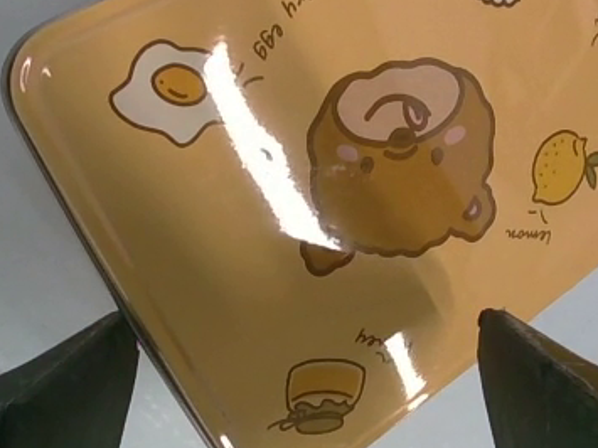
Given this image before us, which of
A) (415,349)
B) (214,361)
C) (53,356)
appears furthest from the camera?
(415,349)

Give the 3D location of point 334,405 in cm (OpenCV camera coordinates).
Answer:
(0.9, 4.3, 15.6)

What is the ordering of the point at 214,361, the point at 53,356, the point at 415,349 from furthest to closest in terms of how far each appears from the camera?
the point at 415,349 > the point at 214,361 > the point at 53,356

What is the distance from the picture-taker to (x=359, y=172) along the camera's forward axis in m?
0.148

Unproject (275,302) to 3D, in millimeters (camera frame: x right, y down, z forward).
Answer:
(-5, 17, 145)

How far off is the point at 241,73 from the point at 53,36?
1.40 inches

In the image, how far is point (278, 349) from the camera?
0.148 m

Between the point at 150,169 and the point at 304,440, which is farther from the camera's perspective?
the point at 304,440

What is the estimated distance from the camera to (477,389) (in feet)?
0.810

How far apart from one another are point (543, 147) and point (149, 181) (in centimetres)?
10.1

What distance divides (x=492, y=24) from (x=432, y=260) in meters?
0.058

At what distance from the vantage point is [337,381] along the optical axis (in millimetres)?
155

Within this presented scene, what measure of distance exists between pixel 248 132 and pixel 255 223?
0.75 inches

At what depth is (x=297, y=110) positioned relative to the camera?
0.139 metres

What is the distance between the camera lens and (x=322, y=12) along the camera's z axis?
0.453ft

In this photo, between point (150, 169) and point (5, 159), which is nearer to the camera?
point (150, 169)

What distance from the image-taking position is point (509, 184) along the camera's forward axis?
166mm

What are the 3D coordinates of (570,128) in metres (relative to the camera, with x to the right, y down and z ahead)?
(0.071, -0.025, 0.171)

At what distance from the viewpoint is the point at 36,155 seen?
0.409 feet

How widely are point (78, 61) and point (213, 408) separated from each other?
0.077 m

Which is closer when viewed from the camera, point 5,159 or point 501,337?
point 501,337

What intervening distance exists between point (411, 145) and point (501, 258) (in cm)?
4.2

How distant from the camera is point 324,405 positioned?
6.11 inches
